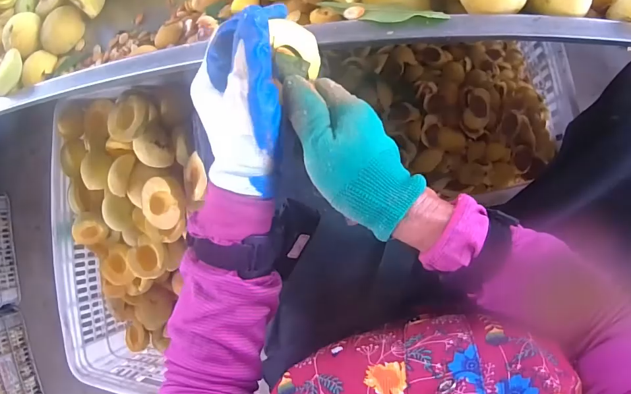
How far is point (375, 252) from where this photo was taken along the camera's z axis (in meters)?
0.38

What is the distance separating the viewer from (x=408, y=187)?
25.5 centimetres

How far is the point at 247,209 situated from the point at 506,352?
8.07 inches

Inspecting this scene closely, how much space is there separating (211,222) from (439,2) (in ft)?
1.00

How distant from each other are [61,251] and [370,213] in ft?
1.99

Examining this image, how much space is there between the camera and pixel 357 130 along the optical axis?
25.4cm

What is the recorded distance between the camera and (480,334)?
25.6 centimetres

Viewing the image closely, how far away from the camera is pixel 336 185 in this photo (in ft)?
0.83

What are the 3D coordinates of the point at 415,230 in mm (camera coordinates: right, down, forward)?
(64, 22, 255)

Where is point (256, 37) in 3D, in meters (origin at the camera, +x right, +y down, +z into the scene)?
(-0.039, -0.104, 0.250)

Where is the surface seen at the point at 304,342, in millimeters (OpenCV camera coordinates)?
(-12, 157, 417)

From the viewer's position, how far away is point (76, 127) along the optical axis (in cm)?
63.0

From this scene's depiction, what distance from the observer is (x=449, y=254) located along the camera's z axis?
24.9 cm

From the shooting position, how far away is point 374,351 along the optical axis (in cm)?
27.7

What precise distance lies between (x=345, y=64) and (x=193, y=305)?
423 millimetres

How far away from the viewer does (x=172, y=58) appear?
36.6 centimetres

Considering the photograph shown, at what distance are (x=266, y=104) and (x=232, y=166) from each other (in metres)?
0.05
